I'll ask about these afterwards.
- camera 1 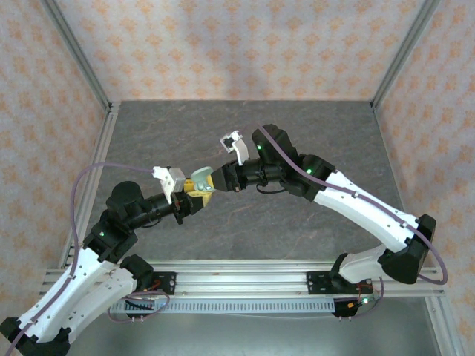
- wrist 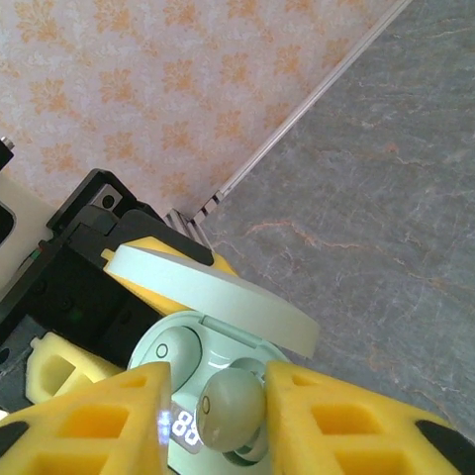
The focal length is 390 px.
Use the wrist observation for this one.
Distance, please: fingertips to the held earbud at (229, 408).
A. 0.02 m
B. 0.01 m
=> B
